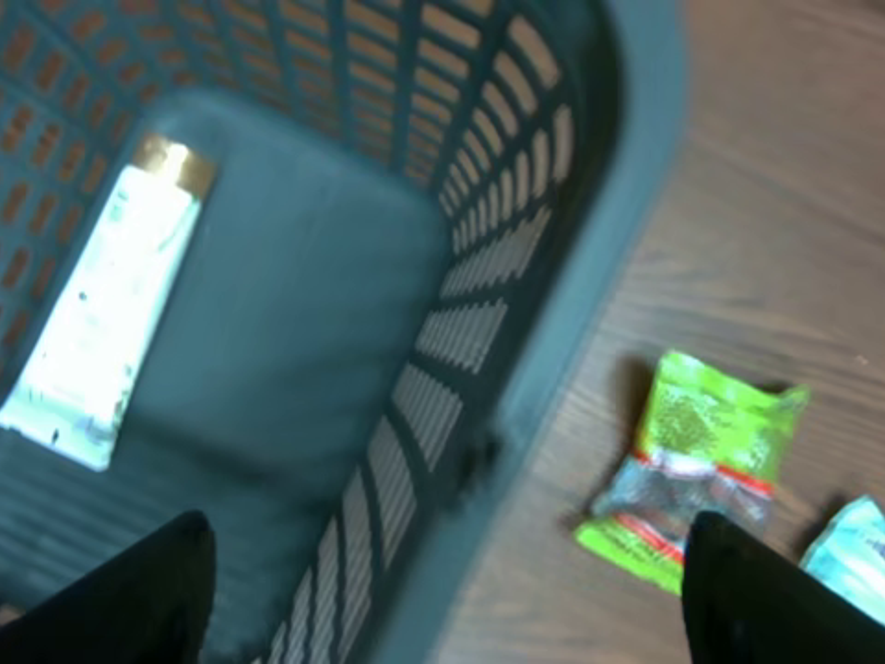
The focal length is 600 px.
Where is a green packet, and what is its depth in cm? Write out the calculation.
Position in the image: (716, 434)
Endpoints: (646, 578), (742, 383)
Size in pixels = √((742 - 646)² + (578 - 383)²) = 217 px
Real size ≈ 15.4 cm
Distance = focal length × real size / size in pixels = 600 × 15.4 / 217 = 42.6 cm
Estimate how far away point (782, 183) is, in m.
0.461
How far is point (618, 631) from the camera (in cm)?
44.3
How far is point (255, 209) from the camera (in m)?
0.406
